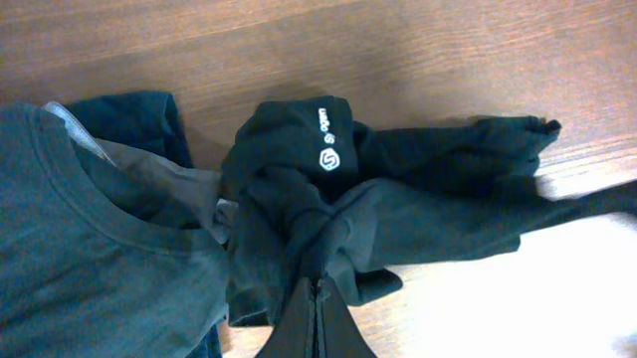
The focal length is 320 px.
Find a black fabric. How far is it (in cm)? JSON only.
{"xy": [131, 118], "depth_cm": 34.0}
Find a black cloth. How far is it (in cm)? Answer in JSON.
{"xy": [425, 198], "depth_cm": 35.0}
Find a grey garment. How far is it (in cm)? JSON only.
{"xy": [113, 278], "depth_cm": 24.8}
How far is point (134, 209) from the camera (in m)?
0.28
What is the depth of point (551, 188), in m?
0.40
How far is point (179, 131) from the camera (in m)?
0.35
